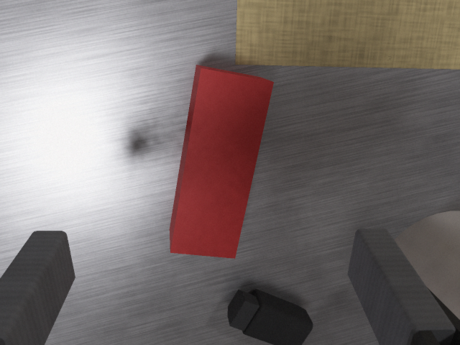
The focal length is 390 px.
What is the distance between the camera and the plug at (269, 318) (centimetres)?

roughly 21.0cm

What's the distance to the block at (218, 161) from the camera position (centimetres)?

roughly 17.1cm

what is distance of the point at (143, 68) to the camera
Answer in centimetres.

roughly 17.7cm

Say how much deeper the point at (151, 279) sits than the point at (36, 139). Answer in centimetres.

roughly 3.2cm

